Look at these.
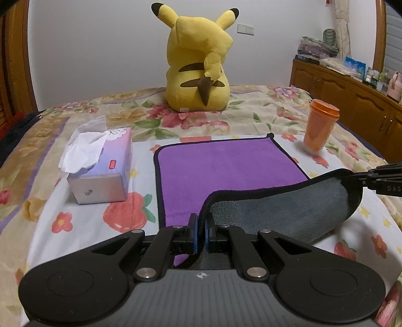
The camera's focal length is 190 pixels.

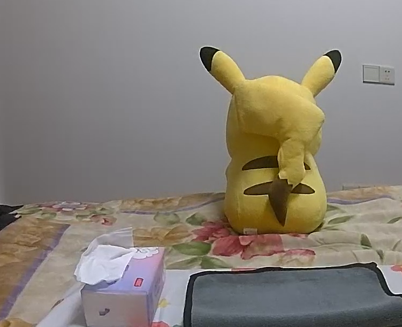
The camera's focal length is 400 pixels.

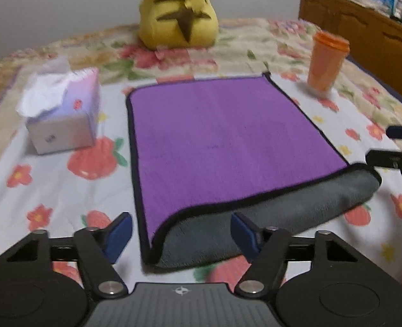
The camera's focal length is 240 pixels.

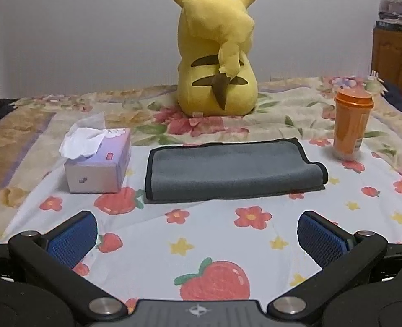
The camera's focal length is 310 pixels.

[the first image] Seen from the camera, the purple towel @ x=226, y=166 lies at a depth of 35 centimetres.
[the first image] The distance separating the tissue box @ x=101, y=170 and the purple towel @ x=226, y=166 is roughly 22 centimetres.
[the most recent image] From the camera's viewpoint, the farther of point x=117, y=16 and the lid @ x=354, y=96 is point x=117, y=16.
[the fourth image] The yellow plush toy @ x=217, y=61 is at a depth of 82 centimetres.
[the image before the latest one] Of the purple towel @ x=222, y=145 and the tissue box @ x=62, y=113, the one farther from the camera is the purple towel.
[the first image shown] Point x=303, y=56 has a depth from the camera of 140 centimetres.
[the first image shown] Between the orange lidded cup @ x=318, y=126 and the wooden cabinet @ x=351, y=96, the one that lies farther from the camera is the wooden cabinet.
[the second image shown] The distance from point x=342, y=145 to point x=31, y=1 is 173 centimetres.
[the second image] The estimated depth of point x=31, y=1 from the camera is 179 centimetres.
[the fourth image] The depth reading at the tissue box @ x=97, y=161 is 48 centimetres.
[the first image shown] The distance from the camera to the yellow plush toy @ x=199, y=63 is 54 centimetres.
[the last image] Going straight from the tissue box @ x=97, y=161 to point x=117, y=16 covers 146 centimetres.
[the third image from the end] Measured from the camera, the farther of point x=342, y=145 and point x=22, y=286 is point x=342, y=145.
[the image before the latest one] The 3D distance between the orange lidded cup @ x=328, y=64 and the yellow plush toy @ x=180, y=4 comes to 40 centimetres.
